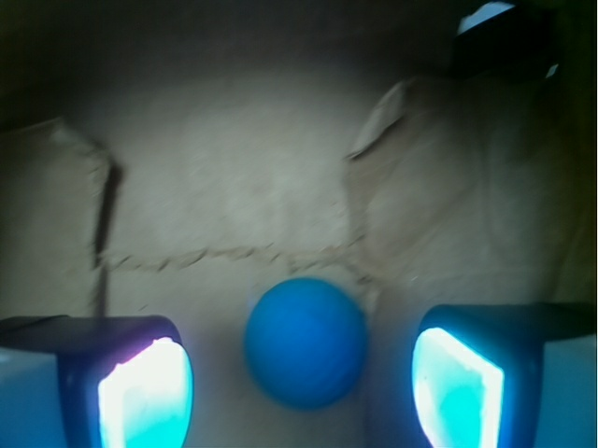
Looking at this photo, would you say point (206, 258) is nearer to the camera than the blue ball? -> No
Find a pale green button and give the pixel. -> Not in view
